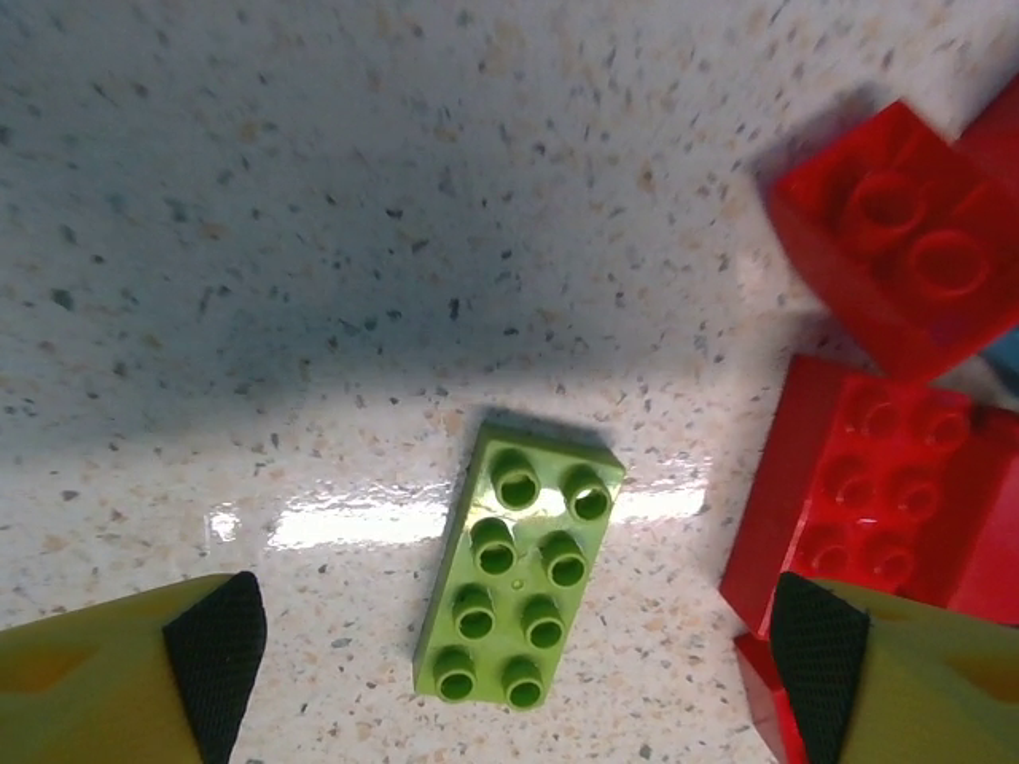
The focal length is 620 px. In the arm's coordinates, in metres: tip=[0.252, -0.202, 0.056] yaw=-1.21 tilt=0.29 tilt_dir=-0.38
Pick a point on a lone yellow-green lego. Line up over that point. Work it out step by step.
Lone yellow-green lego: pixel (519, 573)
Going straight down, the gripper lands at: (481, 498)
Error right in the picture ≈ 0.008 m
Error up in the picture ≈ -0.019 m
Picture right, in the arm's axes = (cos(yaw), sin(yaw)) = (cos(-1.21), sin(-1.21)) = (0.353, -0.936)
Picture up, in the arm's axes = (-sin(yaw), cos(yaw)) = (0.936, 0.353)
Move = error right × picture right + error up × picture up = 0.008 × (0.353, -0.936) + (-0.019) × (0.936, 0.353) = (-0.015, -0.014) m
New position = tip + move = (0.252, -0.202) + (-0.015, -0.014) = (0.237, -0.216) m
Length of the move = √((-0.015)² + (-0.014)²) = 0.021 m
Lined up to begin with (within 0.02 m)? 0.021 ≥ 0.02, so no
